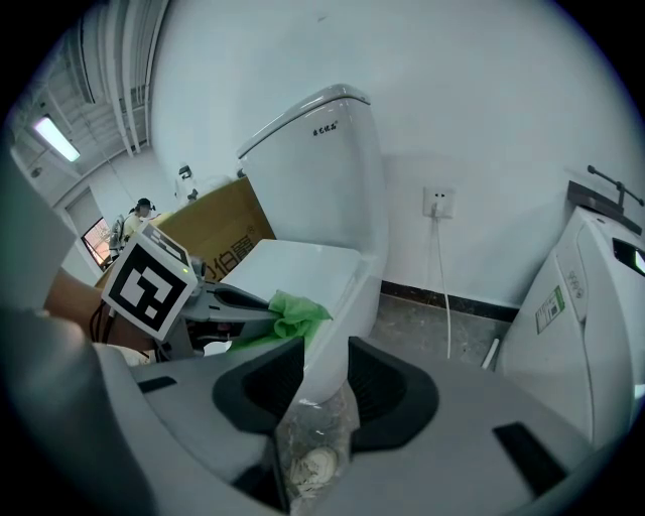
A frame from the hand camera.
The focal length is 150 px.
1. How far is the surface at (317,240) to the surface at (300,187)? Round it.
14 cm.
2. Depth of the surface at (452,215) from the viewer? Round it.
35 cm.
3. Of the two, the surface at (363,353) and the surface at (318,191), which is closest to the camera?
The surface at (363,353).
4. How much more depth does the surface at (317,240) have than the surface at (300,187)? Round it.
8 cm.
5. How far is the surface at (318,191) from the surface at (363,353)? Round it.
30 cm.
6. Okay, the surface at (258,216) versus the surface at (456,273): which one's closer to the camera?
The surface at (456,273).
